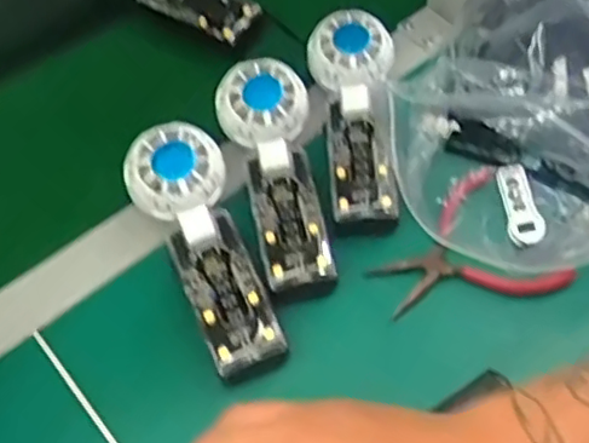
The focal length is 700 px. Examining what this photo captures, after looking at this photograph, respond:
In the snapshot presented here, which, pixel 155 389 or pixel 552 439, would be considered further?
pixel 155 389

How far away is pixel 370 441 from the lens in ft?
1.01

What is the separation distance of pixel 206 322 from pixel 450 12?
13.48 inches

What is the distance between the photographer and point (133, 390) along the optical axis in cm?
42.7

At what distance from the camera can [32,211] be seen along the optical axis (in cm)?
61.3

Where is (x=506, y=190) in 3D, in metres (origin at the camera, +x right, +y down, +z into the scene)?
(0.147, -0.022, 0.483)

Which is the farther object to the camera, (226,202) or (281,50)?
(281,50)

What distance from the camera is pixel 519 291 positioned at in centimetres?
44.6

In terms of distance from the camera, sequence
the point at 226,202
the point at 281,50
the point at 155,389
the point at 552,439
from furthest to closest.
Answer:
1. the point at 281,50
2. the point at 226,202
3. the point at 155,389
4. the point at 552,439

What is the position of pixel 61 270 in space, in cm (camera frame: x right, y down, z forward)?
(-15.6, 3.2, 48.1)

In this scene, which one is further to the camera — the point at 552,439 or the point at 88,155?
the point at 88,155

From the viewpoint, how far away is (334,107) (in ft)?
1.69

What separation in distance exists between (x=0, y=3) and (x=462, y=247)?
0.62 meters

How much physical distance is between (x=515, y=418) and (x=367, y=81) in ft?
0.88

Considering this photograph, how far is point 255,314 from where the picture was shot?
419 mm

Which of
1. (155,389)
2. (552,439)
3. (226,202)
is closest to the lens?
(552,439)

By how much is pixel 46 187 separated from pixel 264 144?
229mm

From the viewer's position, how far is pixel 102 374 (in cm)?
43.4

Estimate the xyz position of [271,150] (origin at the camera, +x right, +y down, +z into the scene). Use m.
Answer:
(-0.016, -0.049, 0.485)

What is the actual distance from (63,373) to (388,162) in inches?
9.62

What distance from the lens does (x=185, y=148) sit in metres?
0.45

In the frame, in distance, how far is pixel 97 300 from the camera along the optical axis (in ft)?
1.51

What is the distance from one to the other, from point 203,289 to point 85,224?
0.764ft
